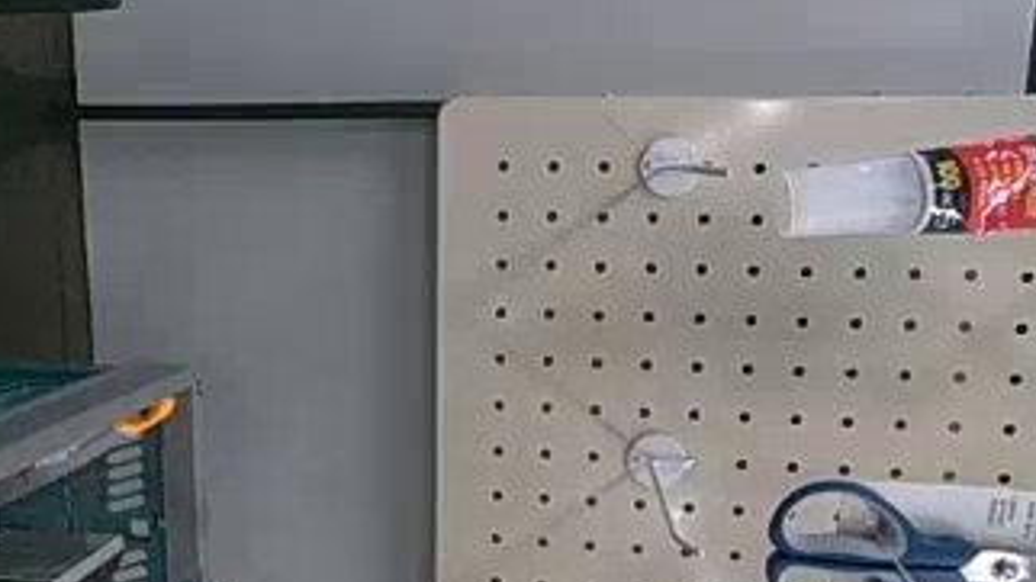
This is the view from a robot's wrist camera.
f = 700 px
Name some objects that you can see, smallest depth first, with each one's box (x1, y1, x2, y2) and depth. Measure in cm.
white pegboard hook: [637, 138, 727, 199]; 38.9 cm
white pegboard hook: [624, 431, 701, 556]; 41.4 cm

